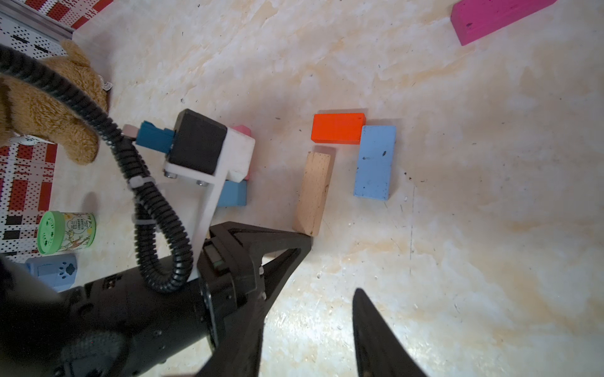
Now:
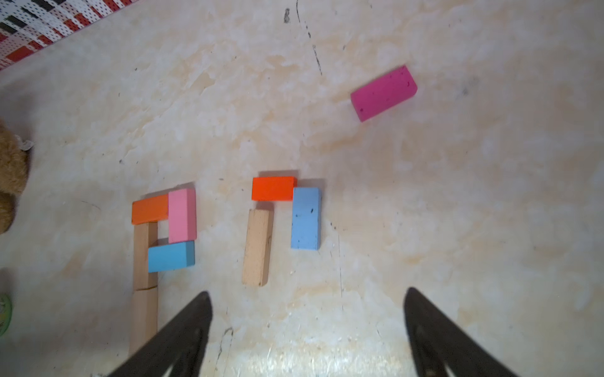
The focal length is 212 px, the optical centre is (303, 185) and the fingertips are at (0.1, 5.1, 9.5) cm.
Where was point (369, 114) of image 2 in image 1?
[479, 33]
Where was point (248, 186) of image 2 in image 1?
[307, 125]
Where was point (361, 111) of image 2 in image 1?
[468, 27]
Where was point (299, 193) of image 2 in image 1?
[369, 132]
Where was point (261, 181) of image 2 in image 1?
[323, 118]
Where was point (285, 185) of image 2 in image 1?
[352, 123]
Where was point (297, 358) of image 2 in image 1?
[348, 316]
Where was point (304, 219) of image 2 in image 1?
[373, 163]
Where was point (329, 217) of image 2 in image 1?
[403, 165]
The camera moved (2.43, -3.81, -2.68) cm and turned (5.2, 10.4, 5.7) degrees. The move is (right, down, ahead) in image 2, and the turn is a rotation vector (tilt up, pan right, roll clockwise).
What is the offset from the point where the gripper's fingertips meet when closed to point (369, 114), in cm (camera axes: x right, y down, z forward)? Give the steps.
Same point in image 1: (479, 33)
Lens distortion: small
With the camera's turn undone = (479, 33) rotated by (-5.2, -10.4, -5.7) degrees = (403, 63)
Parallax in y = 63 - 114 = -51 px
Pixels from centre = 63 - 185 = -122 px
Depth = (focal length * move down - pixels from centre * move ahead) / parallax = (212 * (-3.81) - (-122) * (-2.68)) / (-51) = (-807.72 - 326.96) / (-51) = -1134.68 / (-51) = 22.2 cm
Right of the camera: about 6.9 cm
Down from the camera: about -6.8 cm
From the fingertips = (right, down, depth) - fingertips = (6.9, -6.8, 22.2) - (0.1, 5.1, 9.5) = (6.8, -11.9, 12.7) cm
Between the fingers? no
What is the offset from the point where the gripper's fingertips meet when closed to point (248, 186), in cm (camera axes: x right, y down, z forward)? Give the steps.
Same point in image 1: (307, 125)
Lens distortion: small, but non-square pixels can throw off triangulation
Depth: about 26.0 cm
Right of the camera = (x - centre x) * depth / focal length = (248 - 303) * 26.0 / 212 = -6.7 cm
Down from the camera = (y - centre y) * depth / focal length = (186 - 185) * 26.0 / 212 = 0.1 cm
From the fingertips = (right, down, depth) - fingertips = (-6.7, 0.1, 26.0) - (0.1, 5.1, 9.5) = (-6.8, -5.0, 16.5) cm
Between the fingers? no
